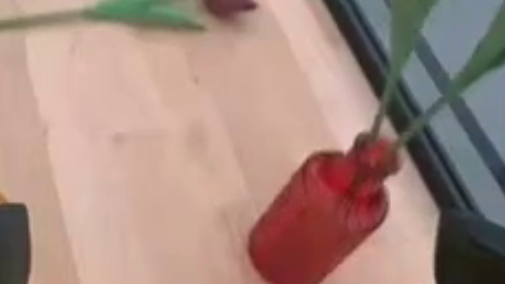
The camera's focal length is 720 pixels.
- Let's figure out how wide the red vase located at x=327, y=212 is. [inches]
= 2.2
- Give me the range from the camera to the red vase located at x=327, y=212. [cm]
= 41.7
